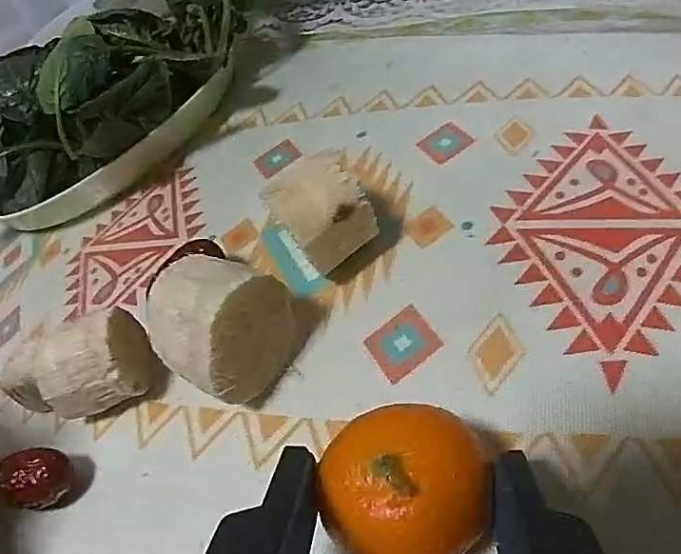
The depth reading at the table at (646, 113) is 0.19 meters.
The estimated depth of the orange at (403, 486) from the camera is 0.10 meters.
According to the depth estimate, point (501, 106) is 0.21 meters from the camera.
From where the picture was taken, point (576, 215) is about 0.17 meters away.
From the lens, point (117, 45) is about 0.24 meters away.
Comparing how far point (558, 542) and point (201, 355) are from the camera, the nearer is point (558, 542).
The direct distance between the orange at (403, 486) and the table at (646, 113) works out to 0.16 meters.
